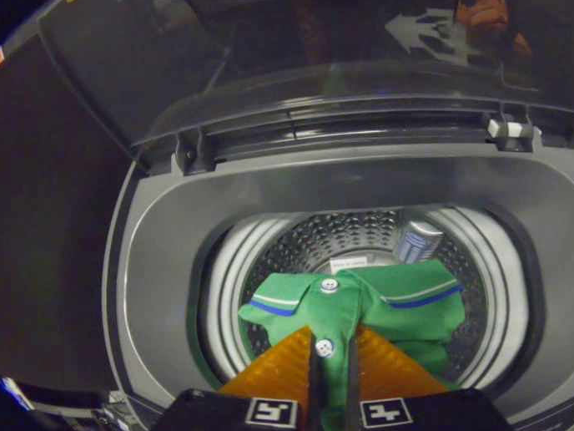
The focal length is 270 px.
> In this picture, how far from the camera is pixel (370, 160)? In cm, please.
~14.3 cm.
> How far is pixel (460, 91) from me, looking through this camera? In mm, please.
~121 mm.
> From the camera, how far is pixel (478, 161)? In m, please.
~0.125 m.
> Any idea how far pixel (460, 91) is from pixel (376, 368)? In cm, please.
~18.0 cm.
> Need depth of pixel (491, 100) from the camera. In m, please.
~0.118 m.
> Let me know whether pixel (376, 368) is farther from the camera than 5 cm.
Yes.
